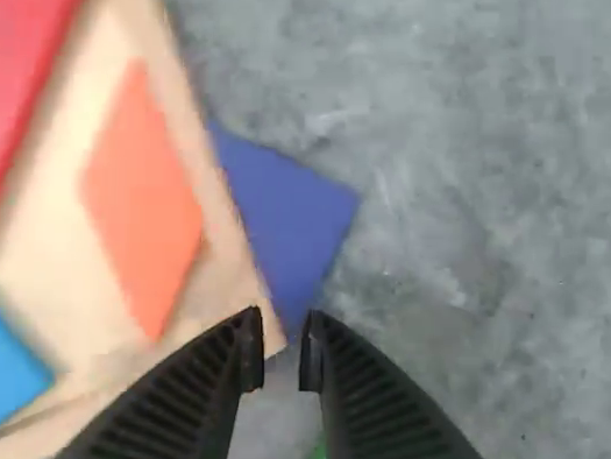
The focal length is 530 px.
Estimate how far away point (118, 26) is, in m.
0.141
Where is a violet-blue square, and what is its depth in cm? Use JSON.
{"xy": [283, 225], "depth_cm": 15.7}
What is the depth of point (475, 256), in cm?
17.7
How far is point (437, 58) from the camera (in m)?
0.163
